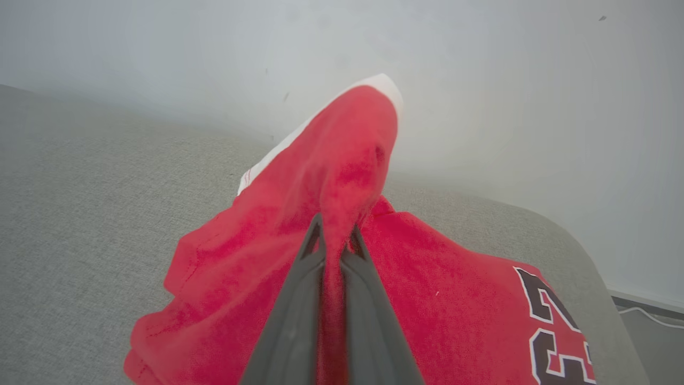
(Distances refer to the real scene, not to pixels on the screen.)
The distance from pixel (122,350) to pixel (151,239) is 7 centimeters.
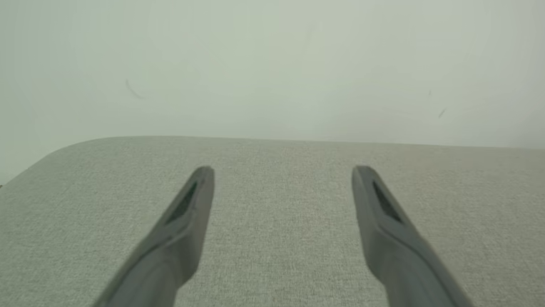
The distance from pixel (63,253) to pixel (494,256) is 33 centimeters.
